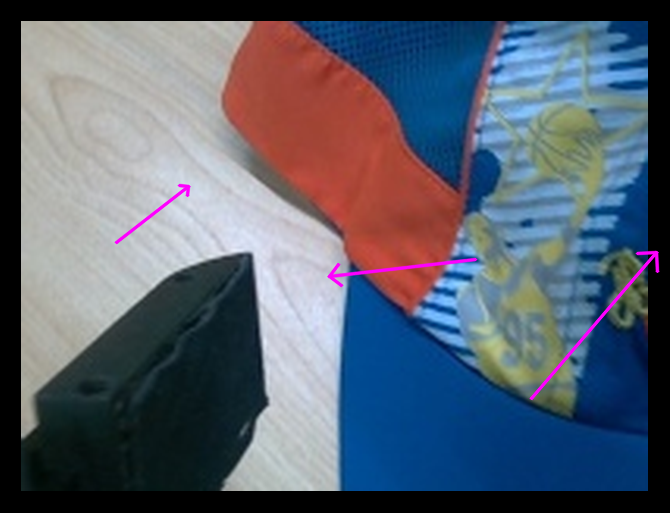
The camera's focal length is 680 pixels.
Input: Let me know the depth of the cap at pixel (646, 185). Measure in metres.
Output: It's 0.111 meters away.
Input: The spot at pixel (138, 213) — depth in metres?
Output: Close to 0.203 meters.
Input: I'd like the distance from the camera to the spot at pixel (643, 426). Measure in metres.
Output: Estimated at 0.122 meters.
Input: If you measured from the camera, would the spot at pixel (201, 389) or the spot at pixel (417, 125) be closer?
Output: I'd say the spot at pixel (201, 389).
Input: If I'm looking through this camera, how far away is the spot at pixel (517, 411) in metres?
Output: 0.148 meters.
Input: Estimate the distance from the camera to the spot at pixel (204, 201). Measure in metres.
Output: Somewhere near 0.203 meters.
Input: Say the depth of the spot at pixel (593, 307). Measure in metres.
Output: 0.122 meters from the camera.
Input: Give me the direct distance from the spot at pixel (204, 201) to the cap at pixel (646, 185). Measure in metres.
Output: Close to 0.128 meters.
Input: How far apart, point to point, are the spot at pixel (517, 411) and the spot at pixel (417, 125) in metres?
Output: Somewhere around 0.069 meters.
